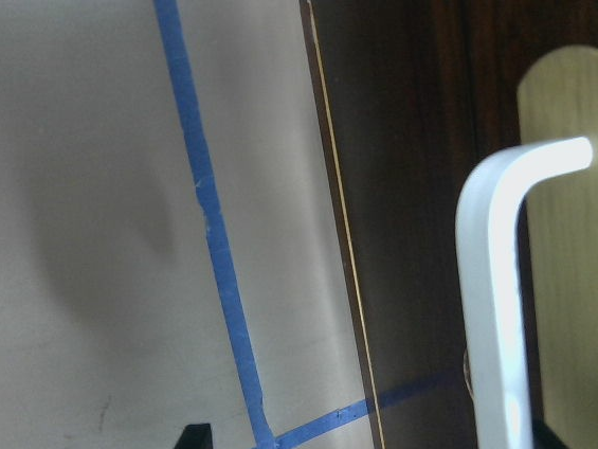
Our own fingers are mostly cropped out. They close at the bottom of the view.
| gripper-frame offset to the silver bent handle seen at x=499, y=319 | right: 3.0 centimeters, up: 4.7 centimeters and back: 3.9 centimeters |
